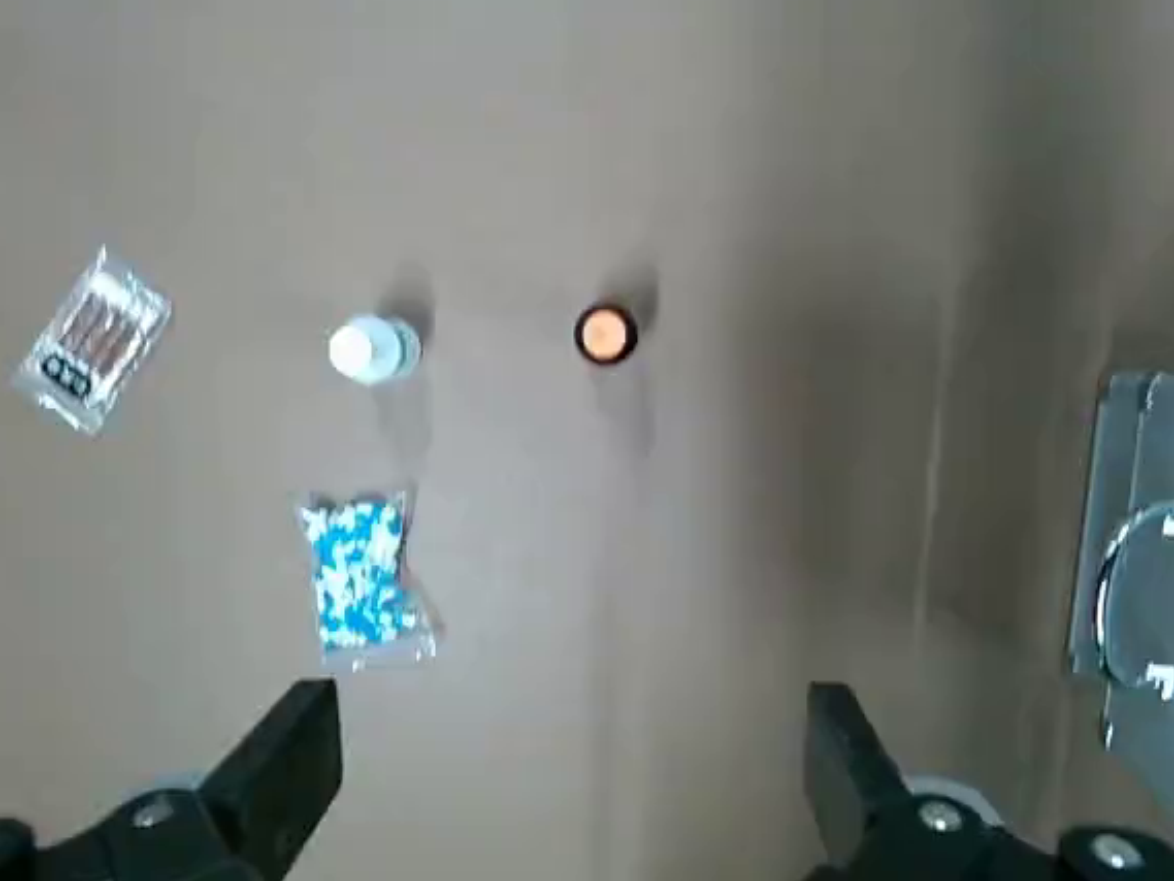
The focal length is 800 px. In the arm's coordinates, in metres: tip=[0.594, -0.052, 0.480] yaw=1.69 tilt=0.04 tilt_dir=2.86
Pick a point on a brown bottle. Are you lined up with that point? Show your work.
Brown bottle: pixel (603, 333)
Where the gripper would land: (612, 443)
Gap right in the image: about -0.004 m
Gap up in the image: about 0.083 m
Image right, in the arm's axes = (cos(yaw), sin(yaw)) = (cos(1.69), sin(1.69)) = (-0.119, 0.993)
Image up, in the arm's axes = (-sin(yaw), cos(yaw)) = (-0.993, -0.119)
Move = gap right * image right + gap up * image up = -0.004 * (-0.119, 0.993) + 0.083 * (-0.993, -0.119) = (-0.082, -0.014) m
New position = tip + move = (0.594, -0.052) + (-0.082, -0.014) = (0.512, -0.066) m
Distance to move = sqrt((-0.082)^2 + (-0.014)^2) = 0.083 m
Lined up (within 0.02 m)? 0.083 >= 0.02, so no
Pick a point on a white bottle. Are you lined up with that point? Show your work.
White bottle: pixel (374, 351)
Where the gripper would land: (612, 443)
Gap right in the image: about -0.159 m
Gap up in the image: about 0.072 m
Image right, in the arm's axes = (cos(yaw), sin(yaw)) = (cos(1.69), sin(1.69)) = (-0.119, 0.993)
Image up, in the arm's axes = (-sin(yaw), cos(yaw)) = (-0.993, -0.119)
Move = gap right * image right + gap up * image up = -0.159 * (-0.119, 0.993) + 0.072 * (-0.993, -0.119) = (-0.053, -0.166) m
New position = tip + move = (0.594, -0.052) + (-0.053, -0.166) = (0.541, -0.218) m
Distance to move = sqrt((-0.053)^2 + (-0.166)^2) = 0.174 m
Lined up (within 0.02 m)? 0.174 >= 0.02, so no
